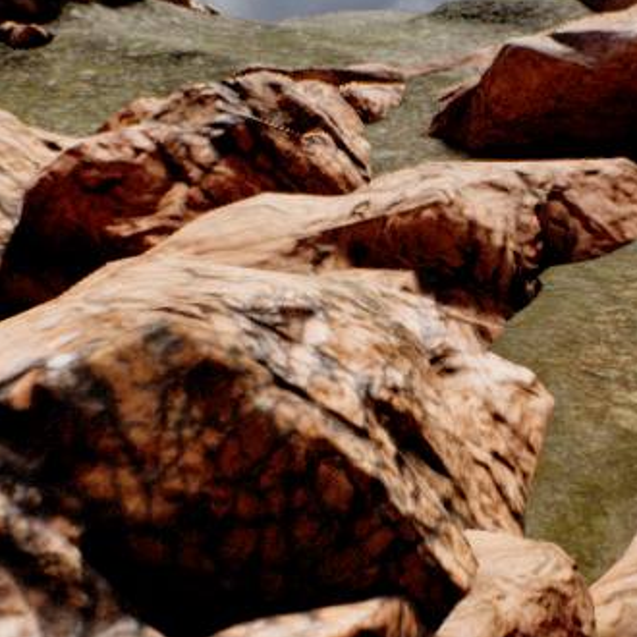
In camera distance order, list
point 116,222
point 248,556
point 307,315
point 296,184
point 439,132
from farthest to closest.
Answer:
point 439,132 > point 296,184 > point 116,222 > point 307,315 > point 248,556

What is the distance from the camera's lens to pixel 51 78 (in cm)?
5784

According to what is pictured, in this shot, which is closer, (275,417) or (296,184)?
(275,417)

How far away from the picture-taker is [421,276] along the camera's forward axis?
18493mm

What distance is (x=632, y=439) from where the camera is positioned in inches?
546

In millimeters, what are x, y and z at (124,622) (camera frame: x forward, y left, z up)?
(7119, 2090, -3366)

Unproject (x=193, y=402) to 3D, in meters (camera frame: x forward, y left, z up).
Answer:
(8.29, 1.56, -1.10)

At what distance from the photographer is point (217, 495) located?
791cm

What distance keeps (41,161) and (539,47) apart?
2529 cm

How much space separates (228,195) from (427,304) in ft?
39.2

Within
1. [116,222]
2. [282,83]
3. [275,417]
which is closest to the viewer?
[275,417]

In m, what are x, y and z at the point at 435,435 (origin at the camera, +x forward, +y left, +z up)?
(10.82, -2.12, -2.09)

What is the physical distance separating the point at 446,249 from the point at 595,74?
17892mm

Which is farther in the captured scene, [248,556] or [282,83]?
[282,83]

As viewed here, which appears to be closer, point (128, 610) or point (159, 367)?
point (128, 610)

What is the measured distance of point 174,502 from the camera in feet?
25.5

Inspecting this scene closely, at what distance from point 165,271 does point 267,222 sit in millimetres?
10764

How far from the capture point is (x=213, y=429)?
8206 millimetres

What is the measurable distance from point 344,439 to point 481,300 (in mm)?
11208

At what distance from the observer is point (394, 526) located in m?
8.12

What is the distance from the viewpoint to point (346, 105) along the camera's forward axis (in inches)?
1657

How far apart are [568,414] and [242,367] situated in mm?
9730

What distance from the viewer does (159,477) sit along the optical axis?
7.86m
